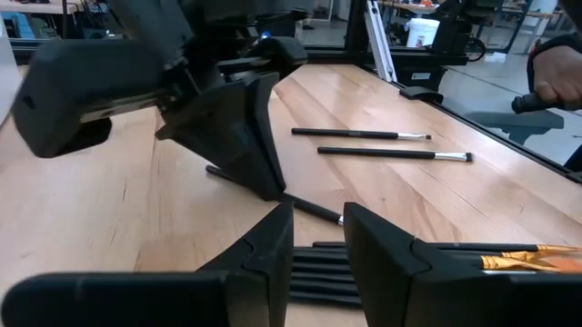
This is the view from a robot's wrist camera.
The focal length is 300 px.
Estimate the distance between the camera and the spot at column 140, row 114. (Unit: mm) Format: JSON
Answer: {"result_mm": 292}
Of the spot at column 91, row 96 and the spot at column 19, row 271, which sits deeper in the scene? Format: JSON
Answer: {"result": "spot at column 19, row 271"}
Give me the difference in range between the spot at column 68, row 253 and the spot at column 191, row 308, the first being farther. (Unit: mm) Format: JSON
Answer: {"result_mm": 111}
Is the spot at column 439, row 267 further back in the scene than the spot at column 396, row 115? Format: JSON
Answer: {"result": false}
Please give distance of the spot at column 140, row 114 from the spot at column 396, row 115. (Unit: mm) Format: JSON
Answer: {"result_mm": 279}
